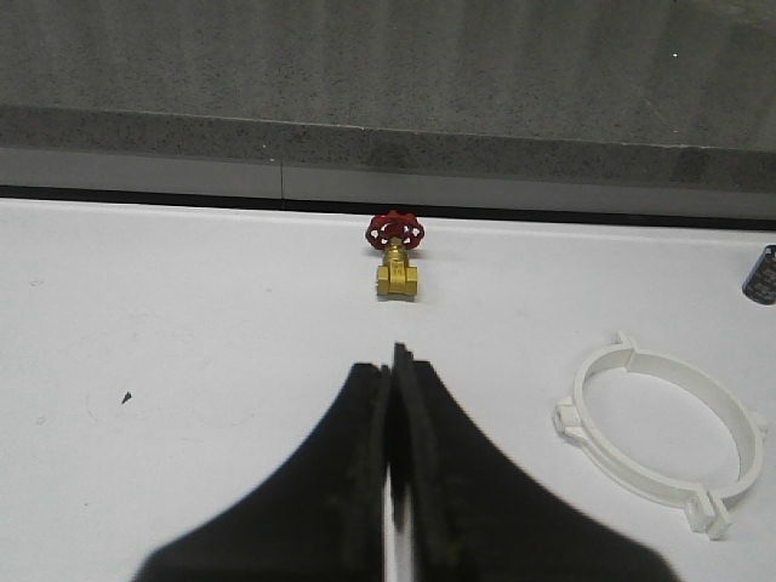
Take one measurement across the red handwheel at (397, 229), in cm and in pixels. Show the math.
Physical size ~ 5.1 cm
Edge pixels: (367, 229), (423, 229)
Size in the image = 423 - 367 = 56 px
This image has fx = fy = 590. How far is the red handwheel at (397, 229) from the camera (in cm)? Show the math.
Depth = focal length * physical size / size in the image = 590 * 5.1 / 56 = 53.7 cm
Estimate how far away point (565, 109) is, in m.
0.589
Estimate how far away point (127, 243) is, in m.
0.534
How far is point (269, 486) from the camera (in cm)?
7.4
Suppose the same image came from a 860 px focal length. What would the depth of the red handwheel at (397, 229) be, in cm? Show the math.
Depth = focal length * physical size / size in the image = 860 * 5.1 / 56 = 78.3 cm
